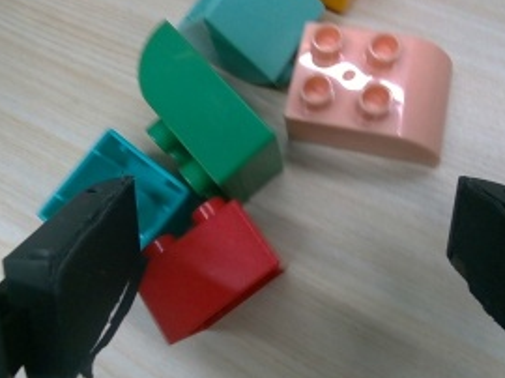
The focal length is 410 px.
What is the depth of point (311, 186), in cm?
12.9
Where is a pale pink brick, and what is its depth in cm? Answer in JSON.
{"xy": [373, 90], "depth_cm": 11.1}
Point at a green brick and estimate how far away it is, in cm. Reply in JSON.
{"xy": [204, 122], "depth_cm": 10.6}
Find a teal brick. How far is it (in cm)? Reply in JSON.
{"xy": [257, 10], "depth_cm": 12.0}
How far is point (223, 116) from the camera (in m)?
0.11
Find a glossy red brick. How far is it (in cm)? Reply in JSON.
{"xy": [210, 262], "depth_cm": 10.3}
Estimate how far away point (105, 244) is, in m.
0.07
